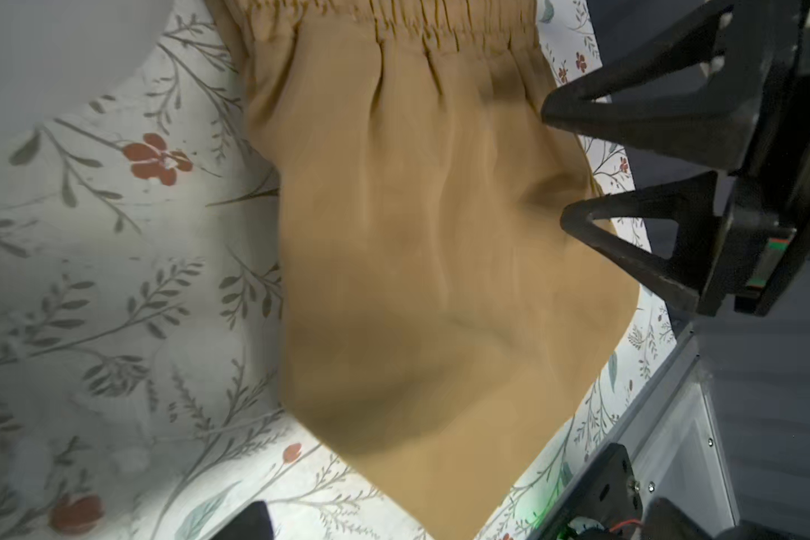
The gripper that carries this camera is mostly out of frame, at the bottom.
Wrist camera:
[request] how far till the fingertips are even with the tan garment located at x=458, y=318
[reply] Around 8.8 centimetres.
